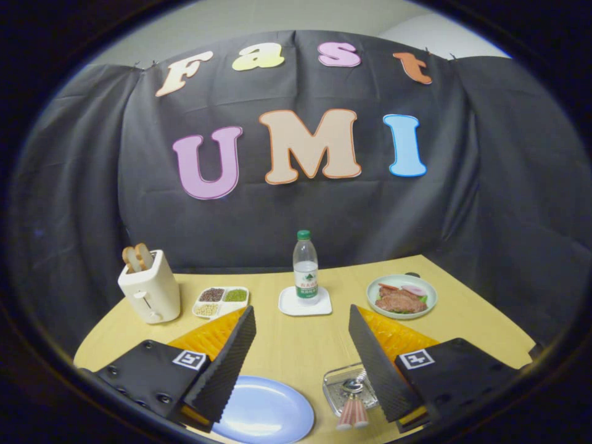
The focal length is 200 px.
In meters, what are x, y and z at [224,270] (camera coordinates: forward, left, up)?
(0.784, 0.302, -0.227)

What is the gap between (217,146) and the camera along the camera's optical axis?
2.250ft

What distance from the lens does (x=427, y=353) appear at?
0.055 m

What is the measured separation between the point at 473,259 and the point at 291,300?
0.894 metres

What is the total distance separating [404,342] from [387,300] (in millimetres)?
416

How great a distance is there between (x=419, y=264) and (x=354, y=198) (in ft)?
1.215

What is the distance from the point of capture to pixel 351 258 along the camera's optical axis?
76.5 centimetres

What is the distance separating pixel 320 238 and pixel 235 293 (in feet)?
1.252

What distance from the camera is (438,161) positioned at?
655mm

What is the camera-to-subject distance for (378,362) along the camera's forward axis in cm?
6.6

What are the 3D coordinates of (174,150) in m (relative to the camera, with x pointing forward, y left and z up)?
(0.685, 0.509, 0.345)

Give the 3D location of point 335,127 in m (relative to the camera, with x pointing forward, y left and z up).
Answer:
(0.667, -0.139, 0.406)

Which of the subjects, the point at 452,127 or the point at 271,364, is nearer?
the point at 271,364

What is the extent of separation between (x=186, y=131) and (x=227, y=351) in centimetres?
88.1

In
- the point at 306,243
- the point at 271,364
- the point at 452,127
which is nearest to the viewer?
the point at 271,364

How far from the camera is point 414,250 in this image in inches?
28.63

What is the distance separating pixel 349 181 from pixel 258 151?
360mm

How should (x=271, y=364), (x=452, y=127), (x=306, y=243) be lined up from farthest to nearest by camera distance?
(x=452, y=127) → (x=306, y=243) → (x=271, y=364)

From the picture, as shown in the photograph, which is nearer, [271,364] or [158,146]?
[271,364]

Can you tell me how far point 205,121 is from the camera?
0.658 m

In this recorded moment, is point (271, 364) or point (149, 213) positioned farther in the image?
point (149, 213)

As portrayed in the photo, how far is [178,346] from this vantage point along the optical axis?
2.77 inches

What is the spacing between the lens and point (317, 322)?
1.363 feet
